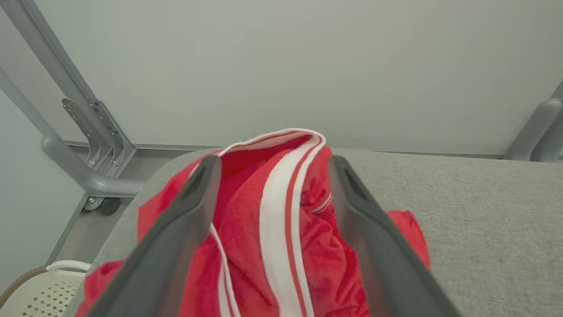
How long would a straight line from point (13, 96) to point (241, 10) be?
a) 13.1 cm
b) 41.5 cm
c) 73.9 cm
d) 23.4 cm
b) 41.5 cm

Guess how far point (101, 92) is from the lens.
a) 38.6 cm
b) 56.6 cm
b) 56.6 cm

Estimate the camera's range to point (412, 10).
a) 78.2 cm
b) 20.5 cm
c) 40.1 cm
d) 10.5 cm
c) 40.1 cm

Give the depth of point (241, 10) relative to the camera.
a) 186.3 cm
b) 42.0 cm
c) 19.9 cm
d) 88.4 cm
b) 42.0 cm

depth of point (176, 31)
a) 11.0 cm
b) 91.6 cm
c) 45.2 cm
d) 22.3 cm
c) 45.2 cm

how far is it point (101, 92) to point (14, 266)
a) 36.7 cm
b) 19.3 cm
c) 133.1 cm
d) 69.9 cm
a) 36.7 cm

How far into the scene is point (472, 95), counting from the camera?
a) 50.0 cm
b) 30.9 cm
a) 50.0 cm

